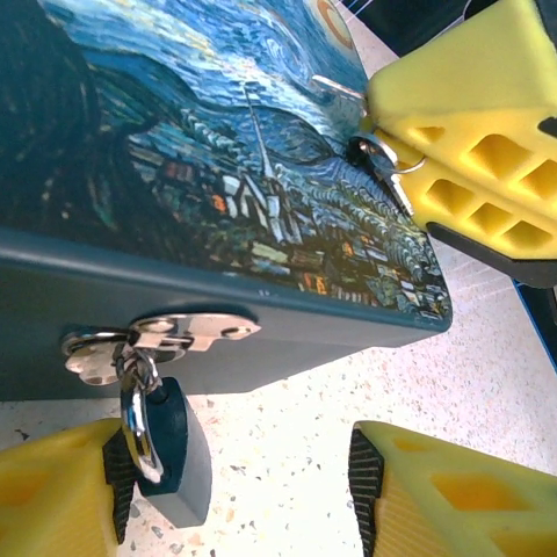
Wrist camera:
If this image had been mistakenly mirrored left-to-right, on which side of the padlock at 174,453 would the key at 374,151 appear, left or right?

left

If an object sitting exactly at the photo's centre swapped places with the padlock at 174,453, which way would that object move, right or left?

left

Drag the key at 374,151 horizontally toward the nearest side edge of the frame. Which of its sides is at the back, left or right?

left

